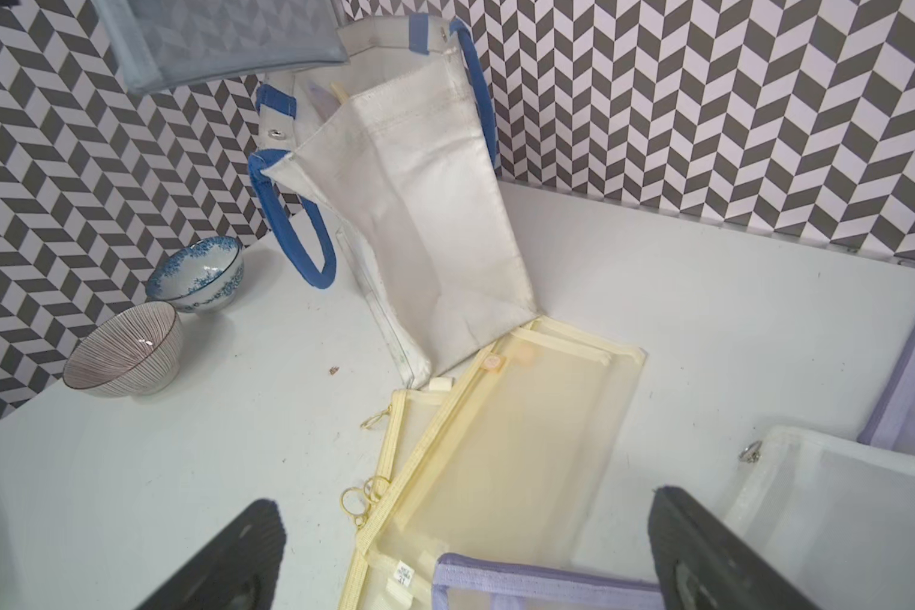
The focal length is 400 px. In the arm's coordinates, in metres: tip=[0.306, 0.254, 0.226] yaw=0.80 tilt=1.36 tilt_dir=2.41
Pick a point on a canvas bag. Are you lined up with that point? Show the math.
Canvas bag: at (415, 225)
Where the gripper would land, going straight down: below the picture
Error right in the picture ≈ -0.033 m
Error up in the picture ≈ 0.235 m
Picture right, in the arm's axes = (cos(yaw), sin(yaw)) = (cos(0.80), sin(0.80)) = (0.697, 0.717)
Picture up, in the arm's axes = (-sin(yaw), cos(yaw)) = (-0.717, 0.697)
Move = error right * picture right + error up * picture up = -0.033 * (0.697, 0.717) + 0.235 * (-0.717, 0.697) = (-0.191, 0.140) m
New position = tip + move = (0.306, 0.254) + (-0.191, 0.140) = (0.115, 0.394) m
Distance to move = sqrt((-0.191)^2 + 0.140^2) = 0.237 m
Lined up (within 0.02 m)? 0.237 >= 0.02, so no
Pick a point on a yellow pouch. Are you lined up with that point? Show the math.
Yellow pouch: at (520, 441)
Where the gripper would land, going straight down: below the picture
Error right in the picture ≈ 0.028 m
Error up in the picture ≈ 0.139 m
Picture right, in the arm's axes = (cos(yaw), sin(yaw)) = (cos(0.80), sin(0.80)) = (0.697, 0.717)
Picture up, in the arm's axes = (-sin(yaw), cos(yaw)) = (-0.717, 0.697)
Move = error right * picture right + error up * picture up = 0.028 * (0.697, 0.717) + 0.139 * (-0.717, 0.697) = (-0.080, 0.117) m
New position = tip + move = (0.306, 0.254) + (-0.080, 0.117) = (0.226, 0.371) m
Distance to move = sqrt((-0.080)^2 + 0.117^2) = 0.142 m
Lined up (within 0.02 m)? 0.142 >= 0.02, so no
